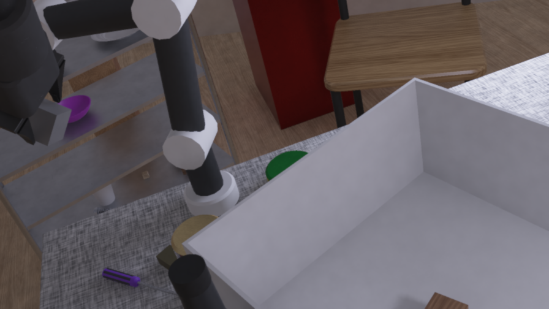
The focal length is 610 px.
How far back from the lens is the screwdriver at (130, 280)? A rough figure will do. Tell me briefly. 88 cm or so.
How far back from the lens is the block at (49, 122)? A rough figure will do. Tell me briefly. 62 cm or so.
How far back from the lens is point (162, 92)? A rough figure will do. Tell me briefly. 174 cm or so.
